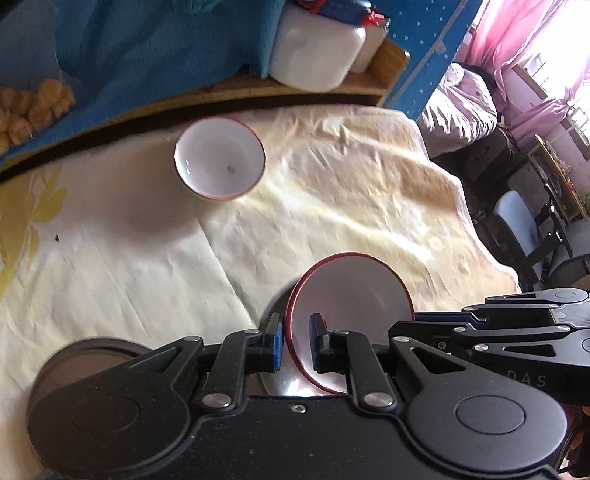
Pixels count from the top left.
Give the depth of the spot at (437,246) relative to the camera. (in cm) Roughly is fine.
Approximately 34 centimetres.
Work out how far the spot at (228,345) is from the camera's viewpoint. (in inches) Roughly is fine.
Approximately 4 inches.
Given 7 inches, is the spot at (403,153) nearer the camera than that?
No
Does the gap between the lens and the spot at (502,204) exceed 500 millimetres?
Yes
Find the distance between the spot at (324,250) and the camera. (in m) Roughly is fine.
That's 0.28 metres.
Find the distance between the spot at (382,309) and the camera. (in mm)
It's roughly 175 millimetres from the lens.
